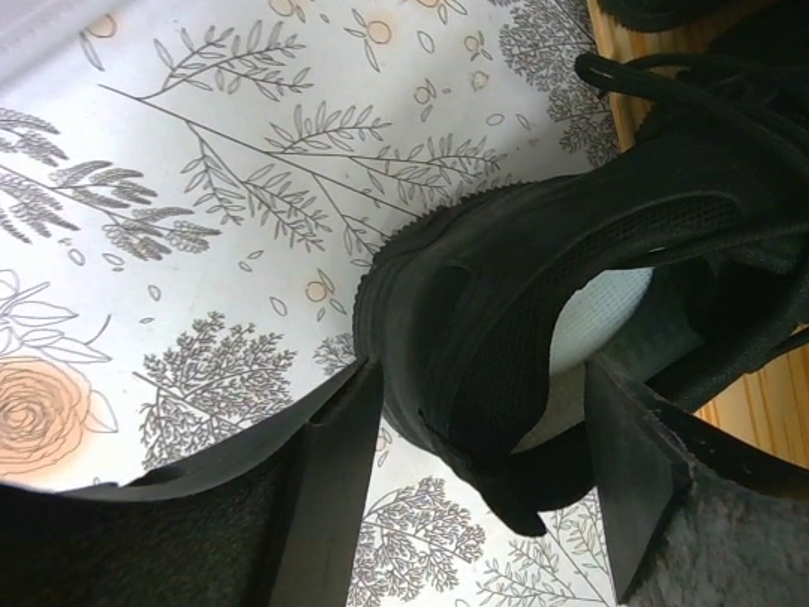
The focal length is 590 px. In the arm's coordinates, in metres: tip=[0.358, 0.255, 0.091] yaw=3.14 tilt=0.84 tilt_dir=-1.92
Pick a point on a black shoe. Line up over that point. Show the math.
Black shoe: at (776, 164)
Where the gripper would land: (482, 367)
Offset right in the image ~ 0.072 m
Offset up in the image ~ 0.051 m
Image right, in the arm's axes = (cos(yaw), sin(yaw)) = (cos(3.14), sin(3.14)) = (-1.000, 0.002)
Image up, in the arm's axes = (-sin(yaw), cos(yaw)) = (-0.002, -1.000)
Move = offset right * image right + offset up * image up = 0.072 * (-1.000, 0.002) + 0.051 * (-0.002, -1.000) = (-0.072, -0.051) m
New position = tip + move = (0.358, 0.255) + (-0.072, -0.051) = (0.286, 0.204) m
Length of the move = sqrt((-0.072)**2 + (-0.051)**2) = 0.088 m
Lined up to begin with (within 0.02 m)? 0.088 >= 0.02, so no
